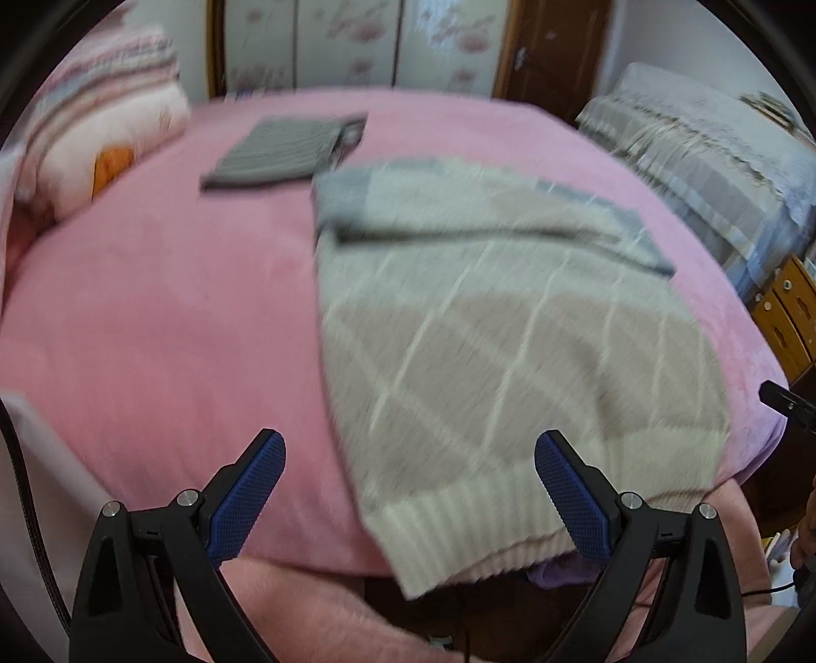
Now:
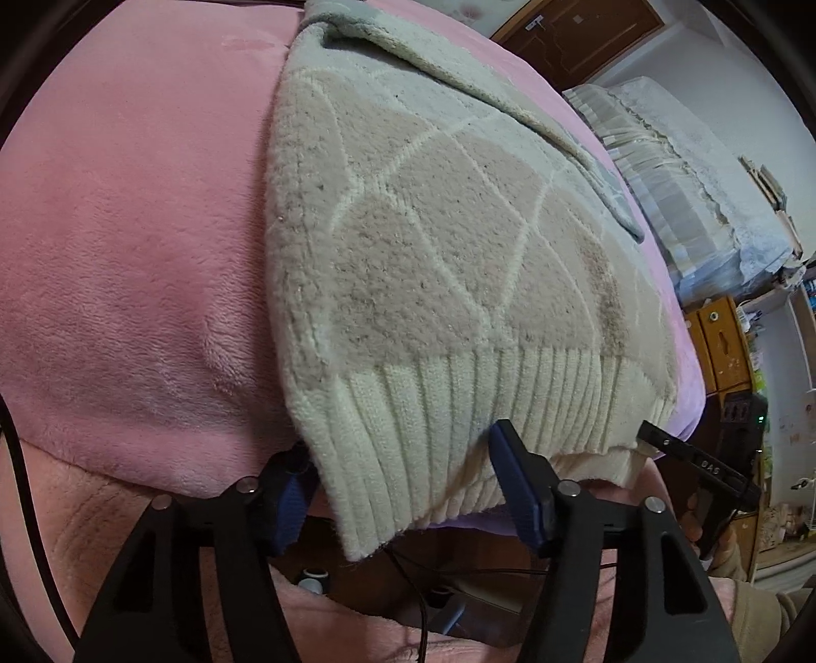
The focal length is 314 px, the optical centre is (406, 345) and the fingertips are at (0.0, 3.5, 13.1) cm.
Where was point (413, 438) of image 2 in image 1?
[437, 529]
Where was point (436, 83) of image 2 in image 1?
[430, 248]
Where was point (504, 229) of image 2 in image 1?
[490, 380]
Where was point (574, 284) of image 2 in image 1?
[560, 395]
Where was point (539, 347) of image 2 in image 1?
[522, 459]
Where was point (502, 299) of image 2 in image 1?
[486, 438]
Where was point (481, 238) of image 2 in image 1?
[470, 397]
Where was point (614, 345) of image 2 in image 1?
[609, 428]
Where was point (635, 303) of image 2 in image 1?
[654, 363]
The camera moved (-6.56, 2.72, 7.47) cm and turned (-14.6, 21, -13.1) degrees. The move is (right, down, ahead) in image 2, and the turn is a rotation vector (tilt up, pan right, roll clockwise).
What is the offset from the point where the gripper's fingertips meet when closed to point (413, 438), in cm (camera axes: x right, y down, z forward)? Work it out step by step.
In image 1: (437, 529)
Lens distortion: noticeable, but triangulation still works here
Corrected for the turn = (437, 529) rotated by (14.6, -21, 13.1) degrees = (291, 429)
Shift in x = 291 − 413 = -122 px
Pixels from centre = 291 − 406 = -115 px
Depth = (focal length × move right − pixels from centre × move ahead) ÷ shift = (314 × (-6.56) − (-115) × 7.47) ÷ (-122) = (-2059.84 − (-859.05)) ÷ (-122) = -1200.79 ÷ (-122) = 9.8 cm
Right of the camera = (x − centre x) × depth ÷ focal length = (413 − 406) × 9.8 ÷ 314 = 0.2 cm
Down from the camera = (y − centre y) × depth ÷ focal length = (438 − 345) × 9.8 ÷ 314 = 2.9 cm
From the fingertips = (right, down, depth) − fingertips = (0.2, 2.9, 9.8) − (0.0, 3.5, 13.1) = (0.2, -0.6, -3.3) cm
Would closing now pinch that exact spot? maybe
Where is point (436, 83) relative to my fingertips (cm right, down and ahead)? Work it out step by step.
In image 1: (430, 248)
Lens distortion: too large to triangulate
Depth by eye ≈ 16.6 cm
Right of the camera ≈ 2.2 cm
Down from the camera ≈ -18.8 cm
From the fingertips = (right, down, depth) − fingertips = (2.2, -18.8, 16.6) − (0.0, 3.5, 13.1) = (2.2, -22.3, 3.5) cm
Would closing now pinch that exact spot? no
